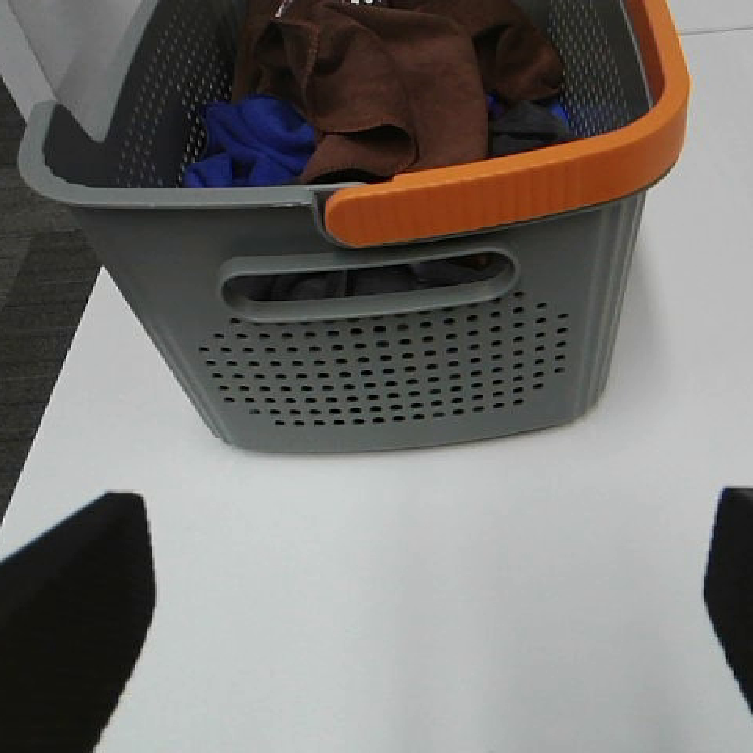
Along the line the hand is pointing, how far ahead of the fingertips does the blue cloth at (261, 141) lie? Answer in cm. -> Counting only the direction the gripper points, the blue cloth at (261, 141) is ahead of the jaw tips by 39 centimeters.
Looking at the image, is the grey basket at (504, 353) situated on the gripper's left or right? -> To line up with the grey basket, the gripper must shift right.
What advance is still needed to bring the fingertips level with the grey basket? Answer in cm. -> Only counting the approach direction, the grey basket is forward of the fingertip plane by 23 centimeters.
Estimate the vertical offset, in the end effector's frame, from the end-effector axis to the blue cloth at (261, 141). Answer in cm. -> In tool coordinates, the vertical delta from the gripper's pointing axis to the blue cloth at (261, 141) is 2 centimeters up.
Is the blue cloth at (261, 141) leftwards compared to the claw? -> yes
